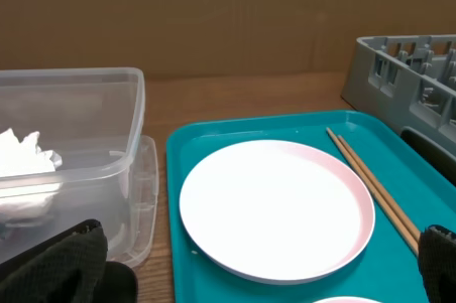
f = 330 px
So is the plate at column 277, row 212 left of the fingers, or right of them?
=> With the gripper as reference, the plate at column 277, row 212 sits to the right.
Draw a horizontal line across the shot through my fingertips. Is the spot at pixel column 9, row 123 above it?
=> Yes.
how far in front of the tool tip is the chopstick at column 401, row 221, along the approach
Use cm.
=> The gripper's remaining advance to be level with the chopstick at column 401, row 221 is 17.6 cm.
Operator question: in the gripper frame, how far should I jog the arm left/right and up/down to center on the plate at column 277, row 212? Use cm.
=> To line the gripper up with the plate at column 277, row 212 in its own frame, it should move 1.4 cm to the right and 15.0 cm down.
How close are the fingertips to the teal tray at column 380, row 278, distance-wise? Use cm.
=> The distance separating the teal tray at column 380, row 278 from the fingertips is 22.4 cm.
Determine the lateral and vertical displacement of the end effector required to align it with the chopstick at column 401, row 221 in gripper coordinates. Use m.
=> To line the gripper up with the chopstick at column 401, row 221 in its own frame, it should move 0.136 m to the right and 0.158 m down.
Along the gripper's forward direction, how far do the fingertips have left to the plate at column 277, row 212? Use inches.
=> The forward distance from the fingertips along the gripper's axis to the plate at column 277, row 212 is 7.1 in.
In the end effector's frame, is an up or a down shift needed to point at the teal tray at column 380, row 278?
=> To aim directly at the teal tray at column 380, row 278, the end effector must shift, in its own frame, down.
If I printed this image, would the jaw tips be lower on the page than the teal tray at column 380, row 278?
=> No.
